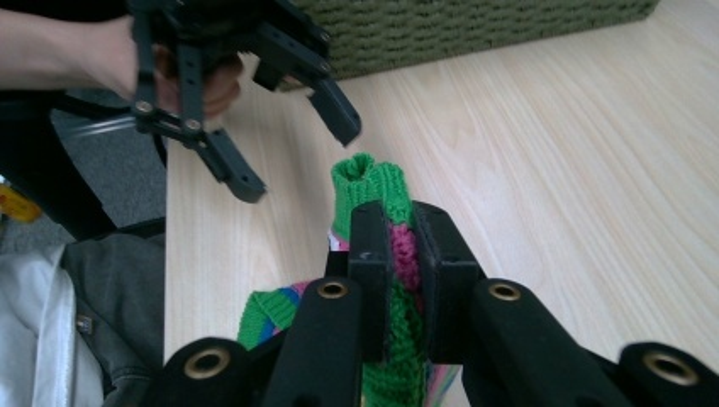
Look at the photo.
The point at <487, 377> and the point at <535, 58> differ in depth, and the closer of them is the point at <487, 377>.
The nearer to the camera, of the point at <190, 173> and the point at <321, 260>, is the point at <321, 260>.
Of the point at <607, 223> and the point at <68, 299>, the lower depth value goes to the point at <607, 223>.
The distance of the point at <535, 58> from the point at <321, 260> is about twenty-eight centimetres.
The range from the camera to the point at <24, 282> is thirty-four centimetres.
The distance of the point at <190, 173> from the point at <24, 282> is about twenty centimetres.
